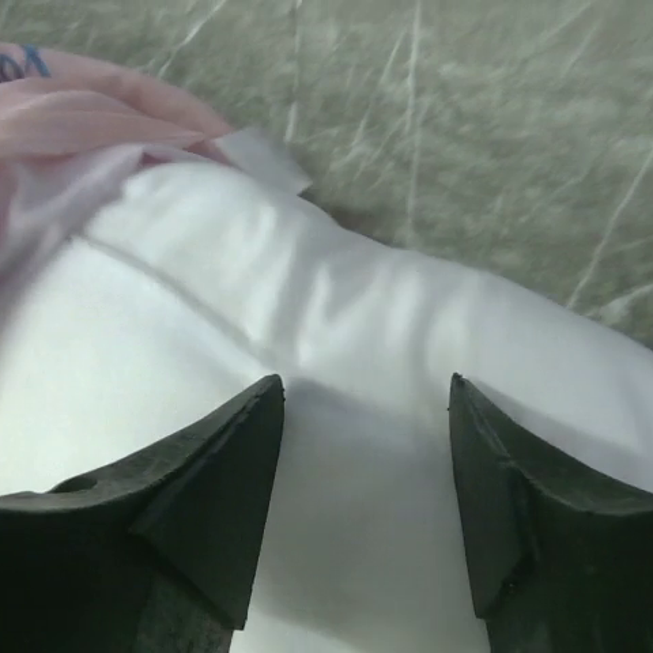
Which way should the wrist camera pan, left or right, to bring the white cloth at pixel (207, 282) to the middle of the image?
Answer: left
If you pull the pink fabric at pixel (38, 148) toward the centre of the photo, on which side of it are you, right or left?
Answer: right
